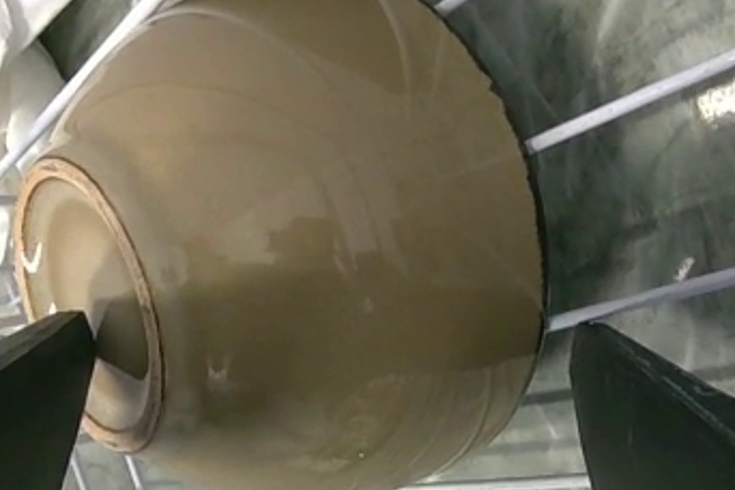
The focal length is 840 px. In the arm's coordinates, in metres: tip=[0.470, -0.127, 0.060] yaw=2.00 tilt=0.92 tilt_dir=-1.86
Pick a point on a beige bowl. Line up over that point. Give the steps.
Beige bowl: at (282, 188)
Going straight down, the gripper lands at: (335, 320)
Offset right in the image ≈ 0.000 m
Offset up in the image ≈ 0.027 m
Image right, in the arm's axes = (cos(yaw), sin(yaw)) = (cos(2.00), sin(2.00)) = (-0.416, 0.909)
Image up, in the arm's axes = (-sin(yaw), cos(yaw)) = (-0.909, -0.416)
Move = offset right × image right + offset up × image up = 0.000 × (-0.416, 0.909) + 0.027 × (-0.909, -0.416) = (-0.025, -0.011) m
Goal = tip + move = (0.470, -0.127) + (-0.025, -0.011) = (0.445, -0.138) m
Length of the move = √((-0.025)² + (-0.011)²) = 0.027 m
Lined up to begin with (within 0.02 m)? 0.027 ≥ 0.02, so no
